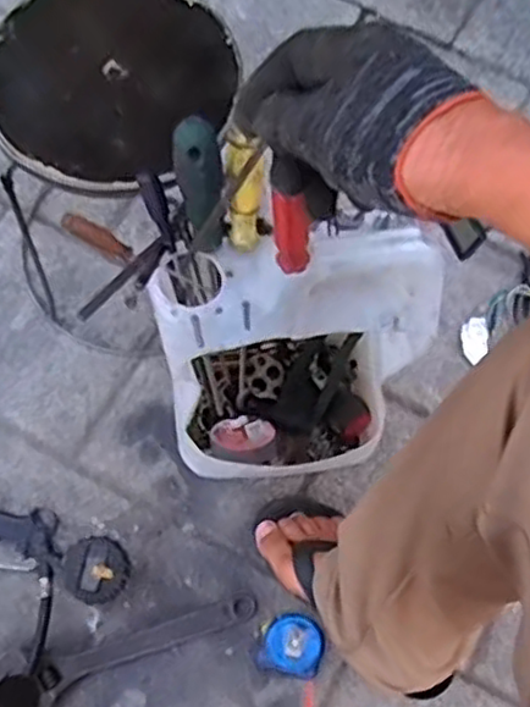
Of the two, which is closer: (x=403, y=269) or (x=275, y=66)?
(x=275, y=66)

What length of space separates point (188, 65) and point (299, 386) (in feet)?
1.147

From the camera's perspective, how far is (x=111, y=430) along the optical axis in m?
0.912

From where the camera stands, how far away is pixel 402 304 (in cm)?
65.5

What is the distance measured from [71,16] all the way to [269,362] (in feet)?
1.277

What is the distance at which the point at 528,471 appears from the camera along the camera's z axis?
0.439 m

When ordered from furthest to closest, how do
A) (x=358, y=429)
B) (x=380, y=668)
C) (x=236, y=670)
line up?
(x=358, y=429) → (x=236, y=670) → (x=380, y=668)

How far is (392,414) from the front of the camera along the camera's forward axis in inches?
37.18

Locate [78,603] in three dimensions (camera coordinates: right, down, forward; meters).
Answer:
(-0.203, 0.272, 0.819)

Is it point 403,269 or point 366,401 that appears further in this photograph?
point 366,401

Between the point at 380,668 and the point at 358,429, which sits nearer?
the point at 380,668

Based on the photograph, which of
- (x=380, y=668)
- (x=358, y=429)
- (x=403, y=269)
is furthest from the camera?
(x=358, y=429)

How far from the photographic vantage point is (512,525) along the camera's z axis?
0.460 meters

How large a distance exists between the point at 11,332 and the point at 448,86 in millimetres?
682

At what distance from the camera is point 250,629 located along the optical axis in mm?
817

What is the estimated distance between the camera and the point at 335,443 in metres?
0.897

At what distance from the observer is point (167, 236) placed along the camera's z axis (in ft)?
2.053

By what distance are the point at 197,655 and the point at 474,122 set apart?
2.043ft

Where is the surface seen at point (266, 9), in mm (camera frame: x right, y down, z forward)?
(2, -463, 1166)

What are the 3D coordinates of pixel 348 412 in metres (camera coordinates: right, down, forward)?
(0.096, 0.069, 0.899)

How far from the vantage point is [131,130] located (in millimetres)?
732

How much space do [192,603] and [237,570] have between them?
61mm

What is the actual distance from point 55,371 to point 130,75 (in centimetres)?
34.8
